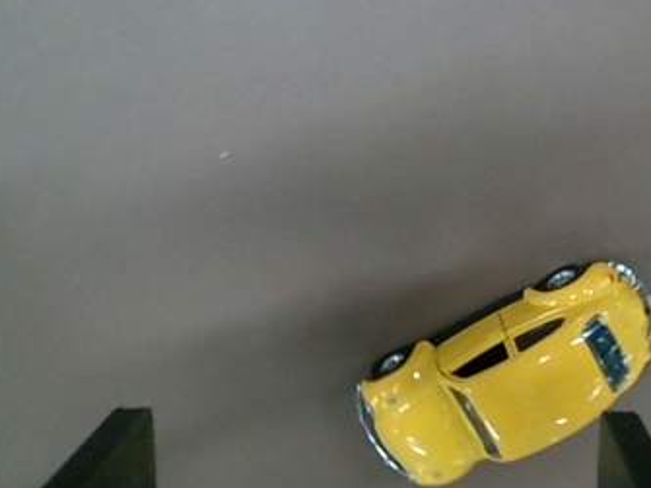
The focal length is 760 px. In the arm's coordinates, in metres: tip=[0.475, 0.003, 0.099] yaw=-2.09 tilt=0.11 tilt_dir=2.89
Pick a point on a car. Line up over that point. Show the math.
Car: at (510, 370)
Where the gripper would land: (389, 259)
Gap right in the picture ≈ 0.038 m
Gap up in the picture ≈ -0.029 m
Picture right, in the arm's axes = (cos(yaw), sin(yaw)) = (cos(-2.09), sin(-2.09)) = (-0.496, -0.868)
Picture up, in the arm's axes = (-sin(yaw), cos(yaw)) = (0.868, -0.496)
Move = gap right * picture right + gap up * picture up = 0.038 * (-0.496, -0.868) + (-0.029) * (0.868, -0.496) = (-0.044, -0.019) m
New position = tip + move = (0.475, 0.003) + (-0.044, -0.019) = (0.431, -0.016) m
Distance to move = sqrt((-0.044)^2 + (-0.019)^2) = 0.048 m
Lined up already (within 0.02 m)? 0.048 >= 0.02, so no
